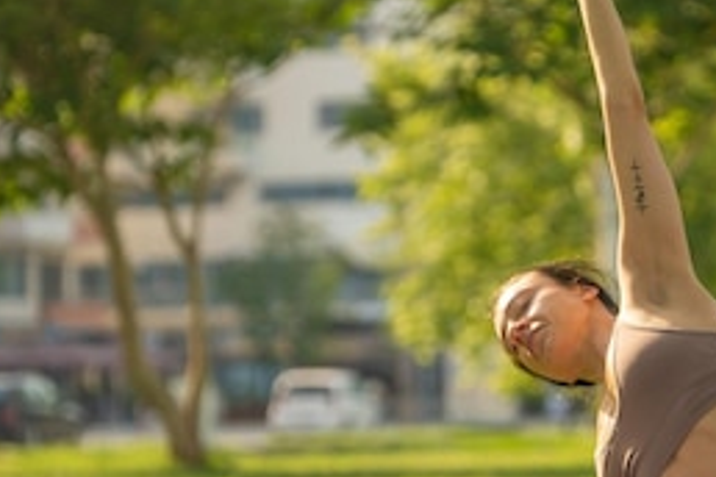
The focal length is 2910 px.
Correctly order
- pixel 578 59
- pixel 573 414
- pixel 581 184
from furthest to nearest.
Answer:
pixel 573 414, pixel 581 184, pixel 578 59

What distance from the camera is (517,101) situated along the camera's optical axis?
51.8 m

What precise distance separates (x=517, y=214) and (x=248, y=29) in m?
21.3

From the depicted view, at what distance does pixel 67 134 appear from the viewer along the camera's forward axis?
101 ft

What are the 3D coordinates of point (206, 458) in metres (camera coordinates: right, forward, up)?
(-1.79, 34.59, -2.61)

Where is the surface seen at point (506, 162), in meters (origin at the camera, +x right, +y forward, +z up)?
(2.62, 51.33, 1.35)

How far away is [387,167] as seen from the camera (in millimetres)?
55133

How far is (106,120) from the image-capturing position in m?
30.1

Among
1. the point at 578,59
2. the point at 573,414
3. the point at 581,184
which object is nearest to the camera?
the point at 578,59

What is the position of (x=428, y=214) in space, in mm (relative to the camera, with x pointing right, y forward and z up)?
(1286, 52915, 429)

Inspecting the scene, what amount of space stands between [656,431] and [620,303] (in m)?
0.62

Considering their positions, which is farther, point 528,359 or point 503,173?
point 503,173

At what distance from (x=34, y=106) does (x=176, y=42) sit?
1765mm

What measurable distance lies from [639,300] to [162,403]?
26314 millimetres

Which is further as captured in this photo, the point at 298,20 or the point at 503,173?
the point at 503,173

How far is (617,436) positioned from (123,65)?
23.2 meters

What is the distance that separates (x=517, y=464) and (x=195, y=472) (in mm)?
4235

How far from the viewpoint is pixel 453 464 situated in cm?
3474

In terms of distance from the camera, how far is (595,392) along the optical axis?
8.22 m

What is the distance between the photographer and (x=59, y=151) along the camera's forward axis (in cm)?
3160

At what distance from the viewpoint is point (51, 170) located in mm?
31445

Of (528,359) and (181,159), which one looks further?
(181,159)

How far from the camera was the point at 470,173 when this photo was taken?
170 feet
